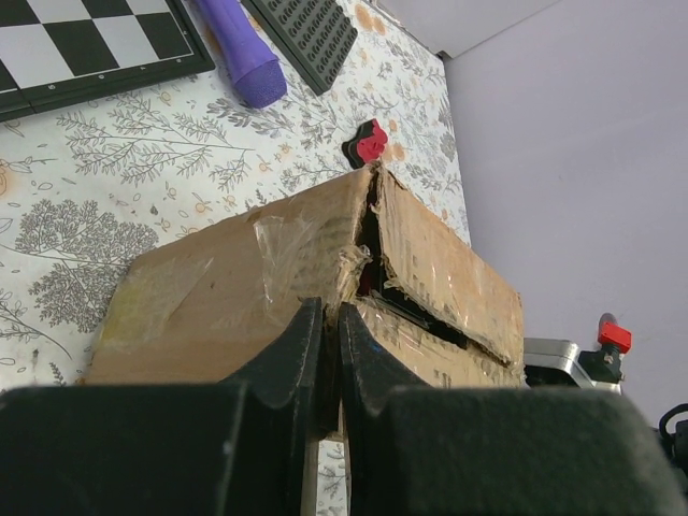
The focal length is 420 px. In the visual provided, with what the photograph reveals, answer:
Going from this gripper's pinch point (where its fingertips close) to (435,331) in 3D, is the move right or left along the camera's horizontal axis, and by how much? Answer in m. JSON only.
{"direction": "right", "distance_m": 0.046}

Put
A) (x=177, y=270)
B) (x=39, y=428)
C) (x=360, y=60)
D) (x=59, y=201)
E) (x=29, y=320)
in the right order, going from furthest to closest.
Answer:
(x=360, y=60) → (x=59, y=201) → (x=29, y=320) → (x=177, y=270) → (x=39, y=428)

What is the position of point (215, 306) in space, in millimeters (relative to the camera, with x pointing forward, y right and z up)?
(185, -53, -20)

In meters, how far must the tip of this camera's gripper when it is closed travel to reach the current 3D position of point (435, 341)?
0.055

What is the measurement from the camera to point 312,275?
0.496ft

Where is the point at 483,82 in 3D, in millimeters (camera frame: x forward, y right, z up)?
(800, 282, 343)

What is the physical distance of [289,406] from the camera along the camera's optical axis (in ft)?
0.210

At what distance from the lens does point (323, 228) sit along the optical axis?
6.31 inches

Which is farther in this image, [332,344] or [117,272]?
[117,272]

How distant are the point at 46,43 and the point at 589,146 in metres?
0.727

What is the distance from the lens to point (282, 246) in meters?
0.171

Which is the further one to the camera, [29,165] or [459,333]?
[29,165]

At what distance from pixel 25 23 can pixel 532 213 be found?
719 millimetres

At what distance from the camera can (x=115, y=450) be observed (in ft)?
0.100

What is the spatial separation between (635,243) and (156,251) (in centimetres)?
67.8

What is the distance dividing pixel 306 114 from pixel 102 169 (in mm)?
246

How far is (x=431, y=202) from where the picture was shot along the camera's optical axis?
0.670m

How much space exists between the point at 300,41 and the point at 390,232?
37.9cm

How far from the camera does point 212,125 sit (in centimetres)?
38.0

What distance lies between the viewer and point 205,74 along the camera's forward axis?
1.261ft

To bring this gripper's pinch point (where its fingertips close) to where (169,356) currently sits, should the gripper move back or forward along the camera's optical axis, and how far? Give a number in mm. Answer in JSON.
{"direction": "forward", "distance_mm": 45}

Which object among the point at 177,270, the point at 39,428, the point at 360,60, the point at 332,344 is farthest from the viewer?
the point at 360,60

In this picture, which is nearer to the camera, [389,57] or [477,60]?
[389,57]

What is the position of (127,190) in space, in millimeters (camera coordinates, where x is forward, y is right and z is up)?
(313, -156, 53)

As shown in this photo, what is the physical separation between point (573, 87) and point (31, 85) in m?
0.754

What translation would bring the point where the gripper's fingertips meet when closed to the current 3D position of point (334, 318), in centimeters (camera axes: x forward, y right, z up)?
(-1.3, 0.1, 0.0)

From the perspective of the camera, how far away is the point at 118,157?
0.312 m
